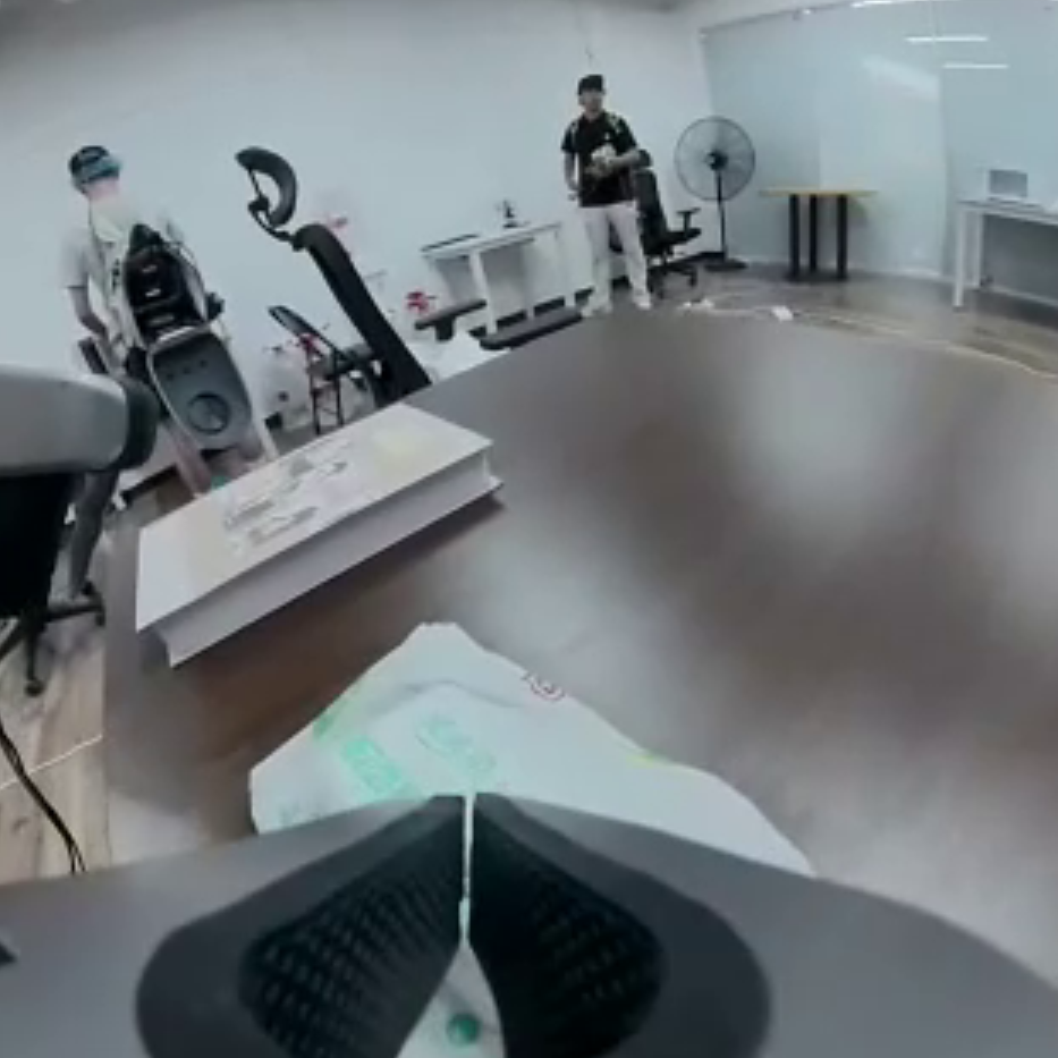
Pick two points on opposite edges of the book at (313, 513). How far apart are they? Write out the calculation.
True size ≈ 27.4 cm
Edge pixels: (136, 610), (467, 429)
Size in the image = √((467 − 136)² + (610 − 429)²) = 377 px
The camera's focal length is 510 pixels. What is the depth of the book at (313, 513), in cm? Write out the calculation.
Depth = focal length × true size / size in the image = 510 × 27.4 / 377 = 37.1 cm
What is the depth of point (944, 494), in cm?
26.2
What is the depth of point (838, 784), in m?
0.160
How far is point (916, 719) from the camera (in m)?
0.167
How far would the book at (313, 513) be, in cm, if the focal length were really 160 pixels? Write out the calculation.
Depth = focal length × true size / size in the image = 160 × 27.4 / 377 = 11.6 cm
